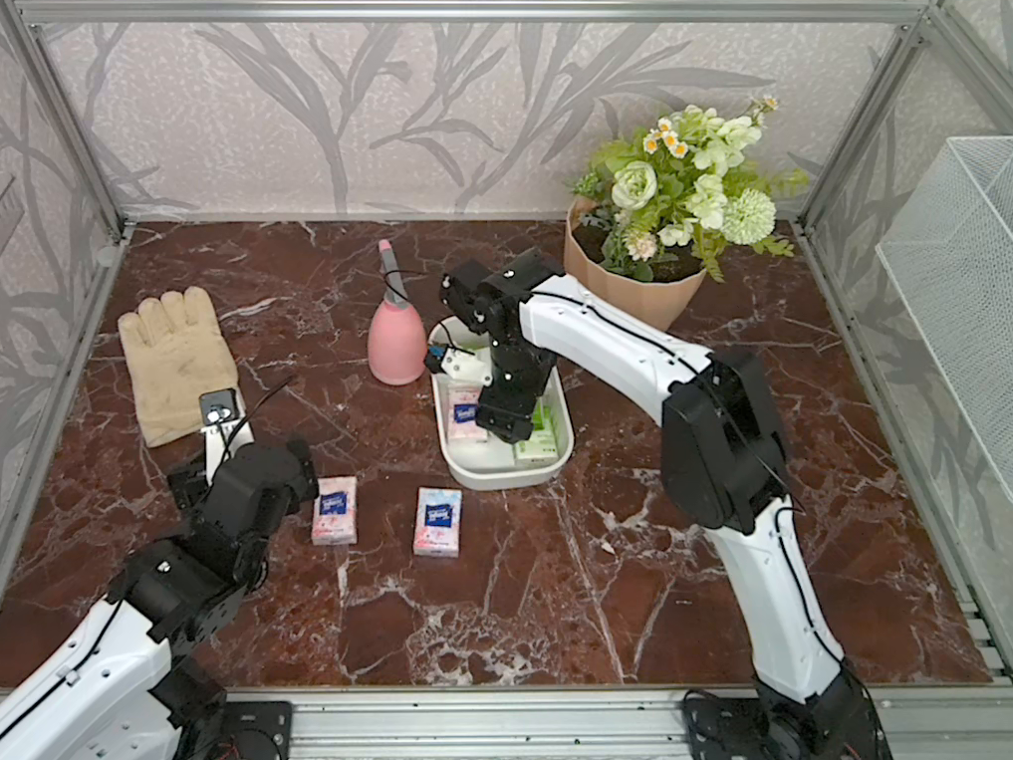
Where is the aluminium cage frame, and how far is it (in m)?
(782, 745), 0.665 m
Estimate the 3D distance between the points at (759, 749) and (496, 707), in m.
0.266
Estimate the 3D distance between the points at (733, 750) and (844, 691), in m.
0.148
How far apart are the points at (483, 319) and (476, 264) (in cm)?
11.2
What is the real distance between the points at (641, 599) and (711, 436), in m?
0.376
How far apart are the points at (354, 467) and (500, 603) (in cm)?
24.6
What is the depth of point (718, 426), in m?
0.564
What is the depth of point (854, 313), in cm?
116.3
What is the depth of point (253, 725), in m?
0.759
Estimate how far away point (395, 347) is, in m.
0.997
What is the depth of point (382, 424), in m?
0.988
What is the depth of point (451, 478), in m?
0.932
